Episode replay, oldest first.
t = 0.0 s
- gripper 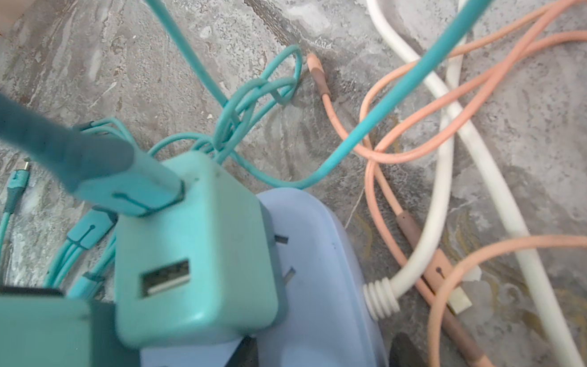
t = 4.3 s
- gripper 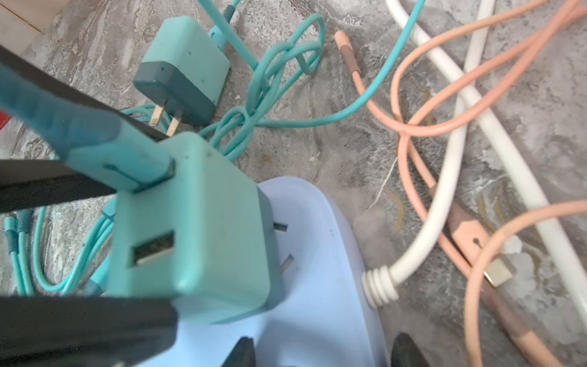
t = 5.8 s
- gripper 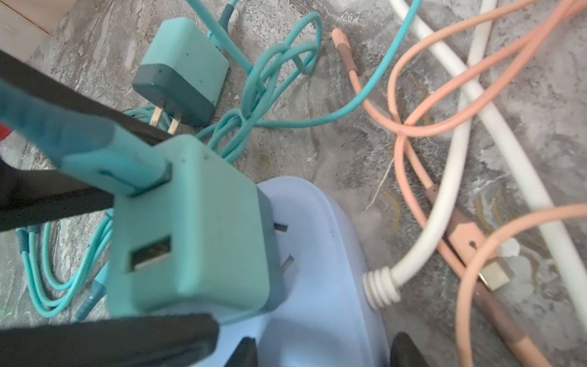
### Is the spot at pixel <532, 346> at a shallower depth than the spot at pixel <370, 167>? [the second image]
yes

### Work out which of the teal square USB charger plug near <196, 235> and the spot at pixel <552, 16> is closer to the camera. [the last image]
The nearer to the camera, of the teal square USB charger plug near <196, 235> and the spot at pixel <552, 16>, is the teal square USB charger plug near <196, 235>.

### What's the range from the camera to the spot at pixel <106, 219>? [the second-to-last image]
The z-distance from the camera to the spot at pixel <106, 219> is 191 millimeters.

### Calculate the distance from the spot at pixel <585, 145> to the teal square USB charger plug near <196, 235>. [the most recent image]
From the spot at pixel <585, 145> to the teal square USB charger plug near <196, 235> it is 130 millimeters.

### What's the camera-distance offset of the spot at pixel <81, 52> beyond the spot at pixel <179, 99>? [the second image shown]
The additional distance from the camera to the spot at pixel <81, 52>, beyond the spot at pixel <179, 99>, is 142 millimeters.

